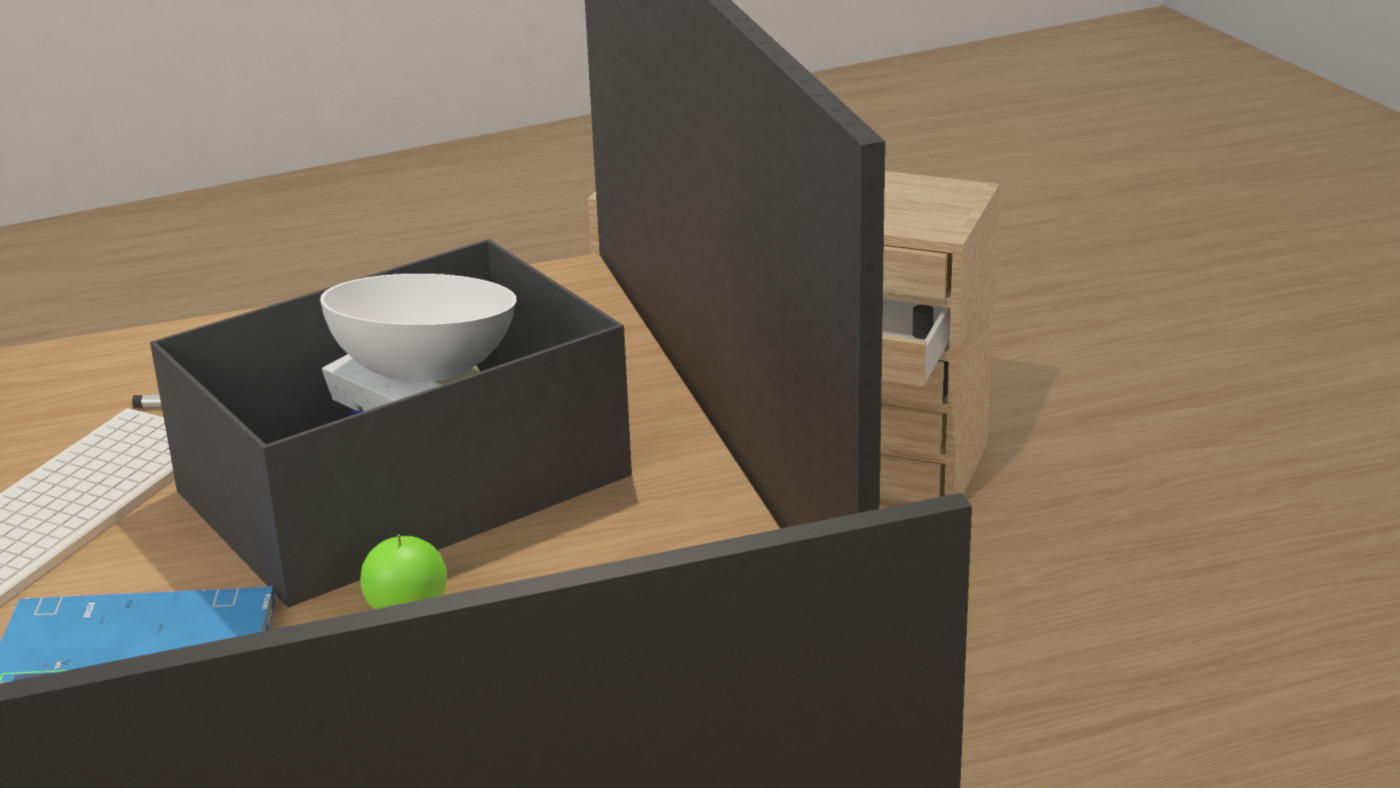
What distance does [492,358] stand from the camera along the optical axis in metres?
2.215

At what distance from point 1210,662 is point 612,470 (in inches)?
57.57

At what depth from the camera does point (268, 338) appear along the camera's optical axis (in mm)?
2040

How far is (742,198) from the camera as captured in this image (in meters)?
1.903

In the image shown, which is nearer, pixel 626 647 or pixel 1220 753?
pixel 626 647

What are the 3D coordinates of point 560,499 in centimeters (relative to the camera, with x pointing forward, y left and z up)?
(200.7, 13.8, -10.4)

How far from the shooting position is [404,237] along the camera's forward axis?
4647 millimetres

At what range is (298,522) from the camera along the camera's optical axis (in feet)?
6.013

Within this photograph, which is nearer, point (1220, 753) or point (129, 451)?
point (129, 451)

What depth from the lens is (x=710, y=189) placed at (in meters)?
2.002

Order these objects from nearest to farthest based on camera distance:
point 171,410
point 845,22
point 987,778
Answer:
point 171,410 < point 987,778 < point 845,22

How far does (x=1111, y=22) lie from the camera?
229.04 inches

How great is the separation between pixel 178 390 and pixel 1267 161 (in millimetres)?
3535

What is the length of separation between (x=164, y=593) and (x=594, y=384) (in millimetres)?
448

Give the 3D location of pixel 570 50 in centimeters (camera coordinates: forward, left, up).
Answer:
(519.6, 33.2, 88.0)

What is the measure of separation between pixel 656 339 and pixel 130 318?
231.2 centimetres

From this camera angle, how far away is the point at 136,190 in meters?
4.871
